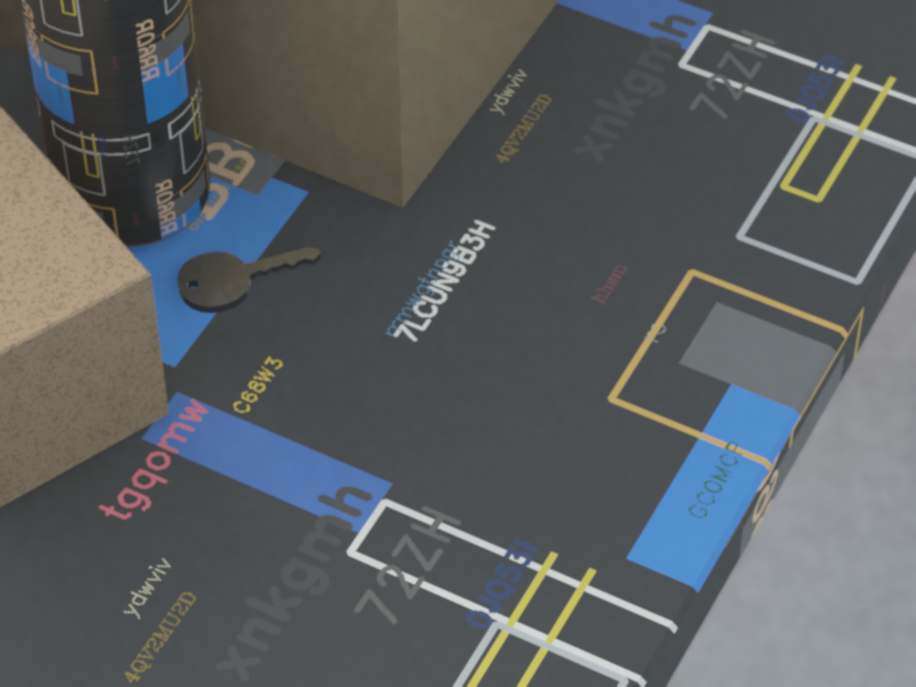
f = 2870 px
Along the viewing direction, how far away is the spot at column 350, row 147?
0.959 m
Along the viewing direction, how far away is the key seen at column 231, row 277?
0.944 m
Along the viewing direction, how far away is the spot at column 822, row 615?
1.849 m
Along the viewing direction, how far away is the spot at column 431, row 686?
0.846 m
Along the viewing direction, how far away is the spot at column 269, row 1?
0.926 m
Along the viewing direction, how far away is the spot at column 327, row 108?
0.950 m
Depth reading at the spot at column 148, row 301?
0.867 m
